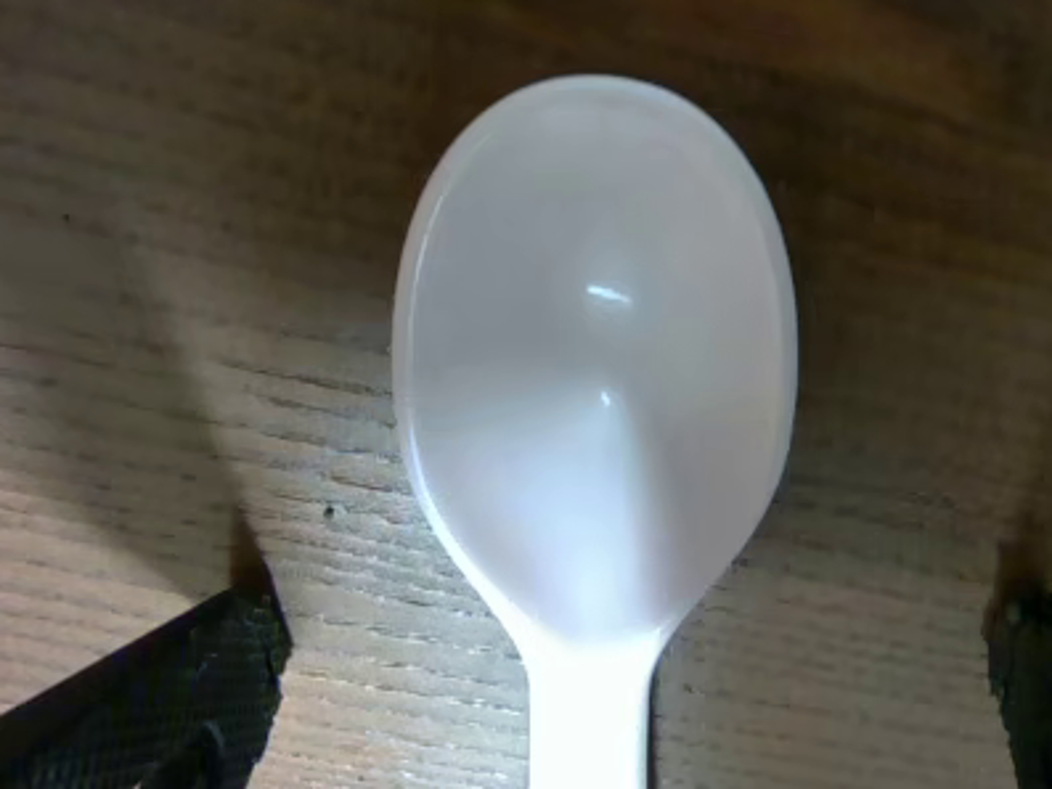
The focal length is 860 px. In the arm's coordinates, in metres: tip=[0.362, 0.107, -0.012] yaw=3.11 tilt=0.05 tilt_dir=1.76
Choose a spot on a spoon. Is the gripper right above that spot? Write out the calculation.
Spoon: at (594, 337)
Where the gripper would land: (618, 638)
Error right in the image ≈ -0.002 m
Error up in the image ≈ 0.041 m
Image right, in the arm's axes = (cos(yaw), sin(yaw)) = (cos(3.11), sin(3.11)) = (-1.000, 0.032)
Image up, in the arm's axes = (-sin(yaw), cos(yaw)) = (-0.032, -1.000)
Move = error right · image right + error up · image up = -0.002 · (-1.000, 0.032) + 0.041 · (-0.032, -1.000) = (0.001, -0.041) m
Target = tip + move = (0.362, 0.107) + (0.001, -0.041) = (0.363, 0.066) m
Length of the move = √(0.001² + (-0.041)²) = 0.041 m
Lined up (within 0.02 m)? 0.041 ≥ 0.02, so no
